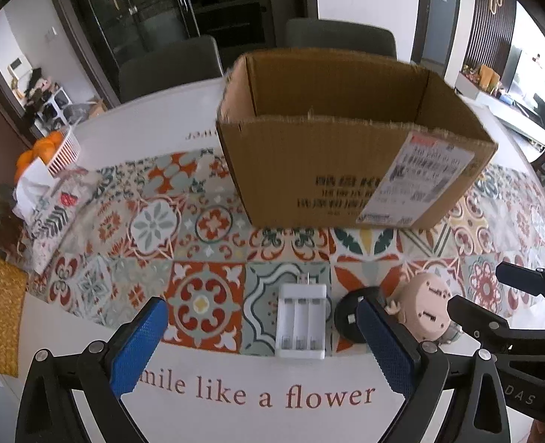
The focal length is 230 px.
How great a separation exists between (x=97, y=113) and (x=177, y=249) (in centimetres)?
176.9

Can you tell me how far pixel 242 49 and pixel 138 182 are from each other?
2991 mm

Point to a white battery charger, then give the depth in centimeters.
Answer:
(301, 320), 20.8 centimeters

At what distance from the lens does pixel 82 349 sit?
20.0 centimetres

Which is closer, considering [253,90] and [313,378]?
[313,378]

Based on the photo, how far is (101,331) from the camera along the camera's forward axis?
0.21 m

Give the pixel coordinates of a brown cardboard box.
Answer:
(340, 155)

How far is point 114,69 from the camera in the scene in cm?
110.6

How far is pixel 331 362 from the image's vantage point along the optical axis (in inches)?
7.44

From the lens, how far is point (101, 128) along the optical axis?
483 mm

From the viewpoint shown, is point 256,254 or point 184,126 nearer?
point 256,254

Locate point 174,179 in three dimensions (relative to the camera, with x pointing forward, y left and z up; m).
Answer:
(0.327, 0.151, 0.066)

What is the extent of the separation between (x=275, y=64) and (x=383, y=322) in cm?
26.4

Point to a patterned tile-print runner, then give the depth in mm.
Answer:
[198,222], 283 mm

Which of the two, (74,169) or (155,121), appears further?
(155,121)

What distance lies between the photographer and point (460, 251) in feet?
0.75

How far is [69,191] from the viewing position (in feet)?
0.96

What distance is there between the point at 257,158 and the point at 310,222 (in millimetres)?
109

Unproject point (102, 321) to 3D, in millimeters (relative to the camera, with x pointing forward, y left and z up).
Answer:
(222, 225, -131)

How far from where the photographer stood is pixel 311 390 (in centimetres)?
17.6
